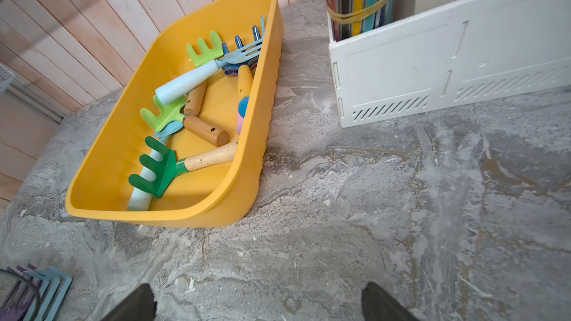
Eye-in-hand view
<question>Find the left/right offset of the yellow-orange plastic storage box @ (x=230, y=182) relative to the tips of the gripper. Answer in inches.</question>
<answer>0.9 left</answer>
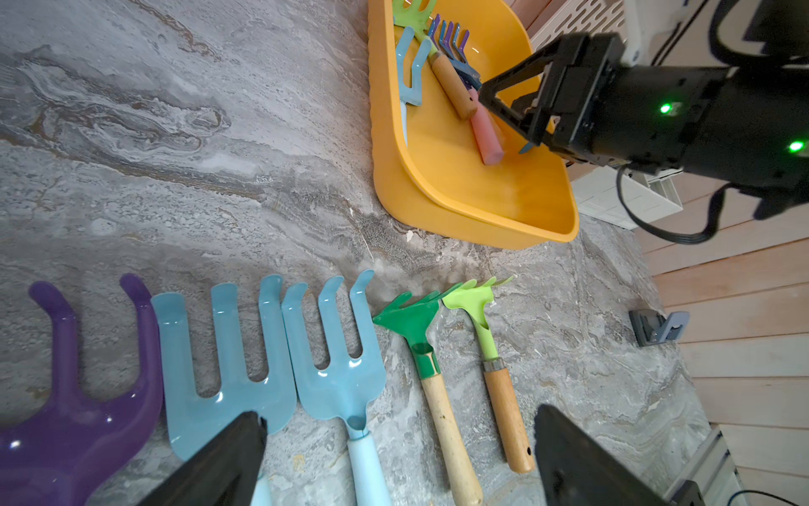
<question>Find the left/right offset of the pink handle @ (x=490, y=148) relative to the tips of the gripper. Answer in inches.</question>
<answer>4.5 right</answer>
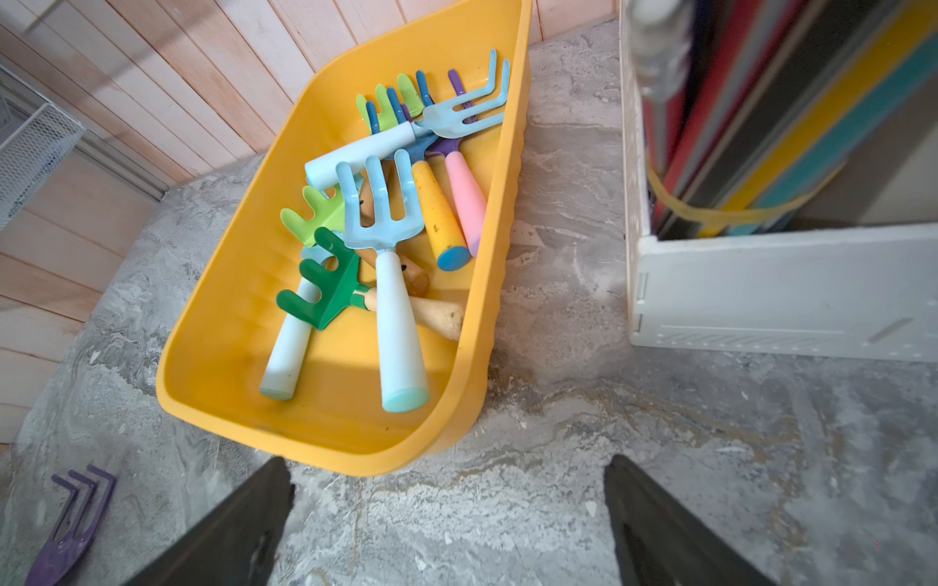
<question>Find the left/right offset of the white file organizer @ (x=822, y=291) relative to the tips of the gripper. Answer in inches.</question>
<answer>4.9 right</answer>
